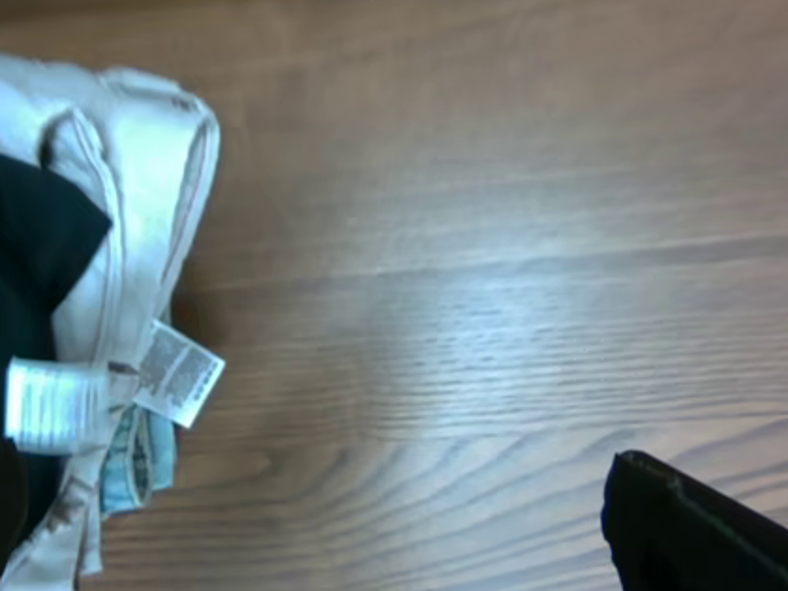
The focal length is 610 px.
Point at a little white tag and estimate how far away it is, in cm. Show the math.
Location: (181, 368)
Edge pixels: (156, 411), (191, 340)
Size in pixels = √((191 − 156)² + (411 − 340)²) = 79 px
Physical size ≈ 3.6 cm
Depth = focal length × physical size ÷ size in pixels = 610 × 3.6 ÷ 79 = 27.8 cm
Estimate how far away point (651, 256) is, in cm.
31.7
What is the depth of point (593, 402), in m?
0.311
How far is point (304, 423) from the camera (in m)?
0.319
